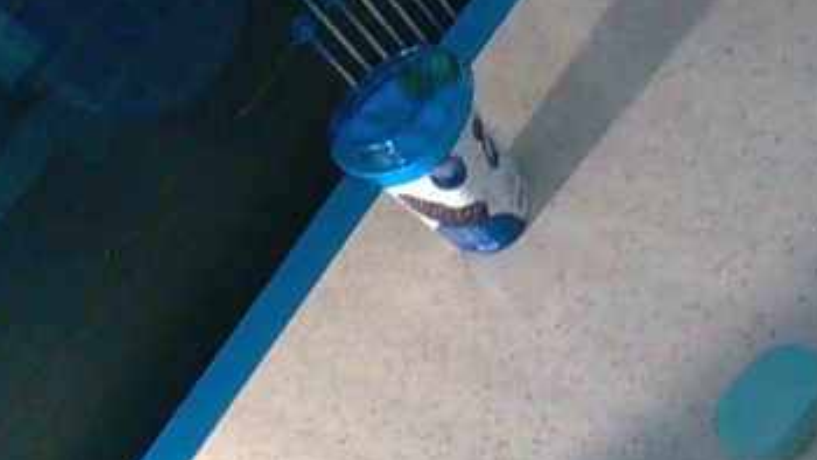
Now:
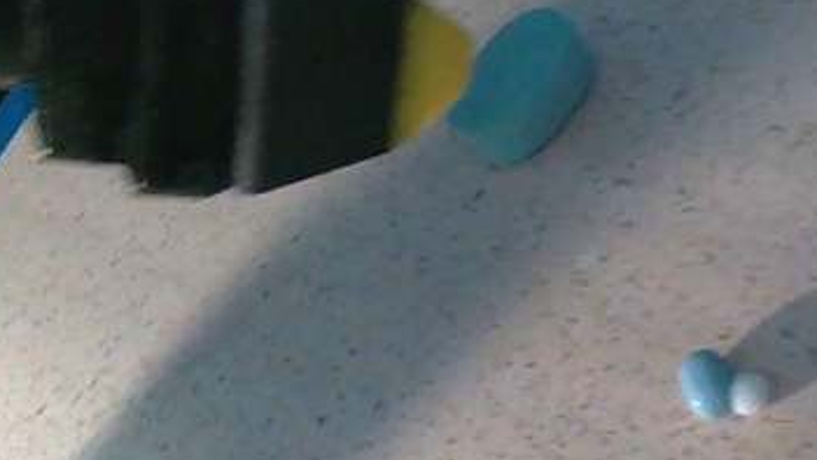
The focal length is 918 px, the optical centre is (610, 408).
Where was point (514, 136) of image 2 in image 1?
[774, 454]
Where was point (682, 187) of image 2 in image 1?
out of view
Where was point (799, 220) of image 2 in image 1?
out of view
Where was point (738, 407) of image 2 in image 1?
out of view
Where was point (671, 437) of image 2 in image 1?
out of view
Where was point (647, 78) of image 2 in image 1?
out of view
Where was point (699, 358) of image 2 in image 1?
out of view
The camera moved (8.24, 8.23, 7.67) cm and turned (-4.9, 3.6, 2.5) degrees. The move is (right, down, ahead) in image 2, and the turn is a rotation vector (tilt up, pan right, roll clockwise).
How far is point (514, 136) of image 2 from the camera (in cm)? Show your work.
Match in image 1: (774, 454)
Lens distortion: small
Corrected for the turn = (774, 454) rotated by (4.9, -3.6, -2.5) degrees = (715, 369)
Parallax in y = 369 - 136 = 233 px
Pixels from centre = 369 - 408 = -39 px
Depth = (focal length · move down - pixels from centre · move ahead) / parallax = (918 · 8.23 - (-39) · 7.67) / 233 = (7555.14 - (-299.13)) / 233 = 7854.27 / 233 = 33.7 cm
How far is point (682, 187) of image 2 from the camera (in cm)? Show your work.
Match in image 1: out of view, so can't triangulate
Depth by eye ≈ 31.0 cm
